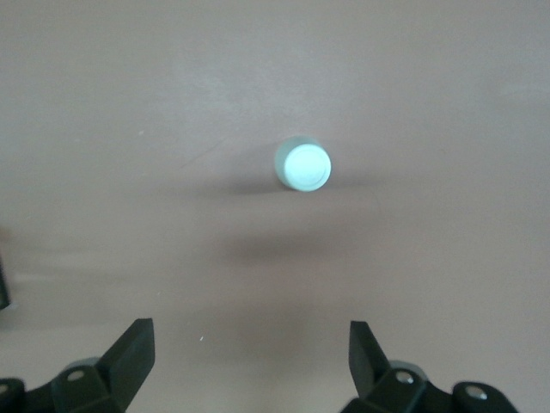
[INFO] the light blue cup lateral side vs the fingertips: Right.
[INFO] the light blue cup depth along approach from the jaw tips: 9.7 in.
[INFO] Wrist camera up/down from the tool axis toward the light blue cup: Up.
